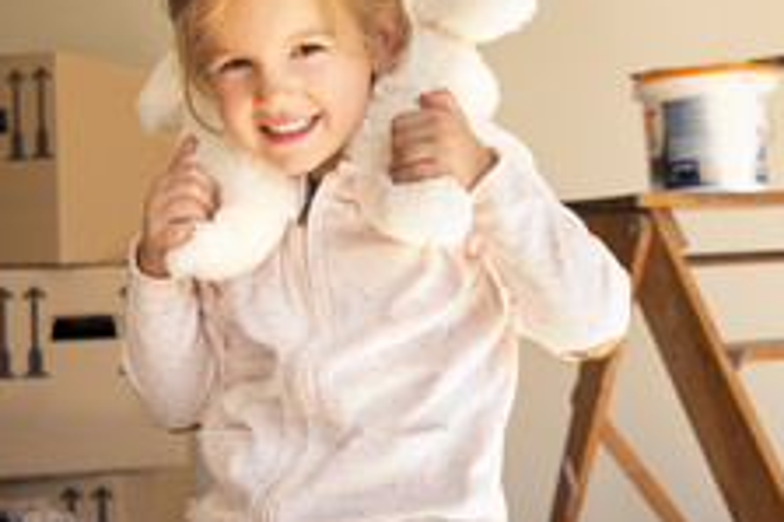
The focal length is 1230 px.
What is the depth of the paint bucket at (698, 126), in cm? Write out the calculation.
Edge pixels: (631, 81), (779, 81)
Actual size ≈ 17.9 cm
Size in the image = 779 - 631 = 148 px
Distance from the camera = focal length * actual size / size in the image = 1230 * 17.9 / 148 = 148.8 cm
